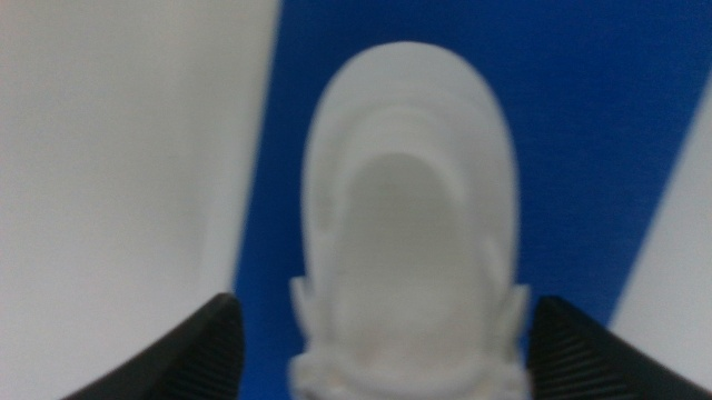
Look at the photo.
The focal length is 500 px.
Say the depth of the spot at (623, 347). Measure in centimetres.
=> 9.2
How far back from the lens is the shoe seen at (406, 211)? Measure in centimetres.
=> 13.2
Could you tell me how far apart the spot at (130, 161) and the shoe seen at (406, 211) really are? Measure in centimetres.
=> 8.3
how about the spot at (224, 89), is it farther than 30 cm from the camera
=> Nope.
